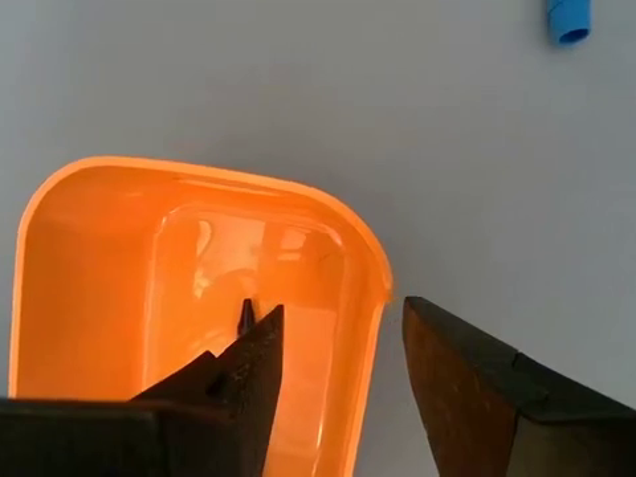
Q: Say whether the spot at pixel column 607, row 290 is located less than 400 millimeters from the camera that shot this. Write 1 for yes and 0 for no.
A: 1
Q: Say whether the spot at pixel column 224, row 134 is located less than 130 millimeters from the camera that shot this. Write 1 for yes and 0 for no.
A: 0
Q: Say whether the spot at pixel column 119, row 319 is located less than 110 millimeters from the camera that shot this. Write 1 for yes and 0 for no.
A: 0
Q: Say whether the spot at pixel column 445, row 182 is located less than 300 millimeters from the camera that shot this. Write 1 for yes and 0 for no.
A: 1
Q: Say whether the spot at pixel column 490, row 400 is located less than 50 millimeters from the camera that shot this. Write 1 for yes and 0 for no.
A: 0
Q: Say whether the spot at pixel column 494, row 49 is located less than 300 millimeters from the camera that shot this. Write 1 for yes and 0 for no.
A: 1
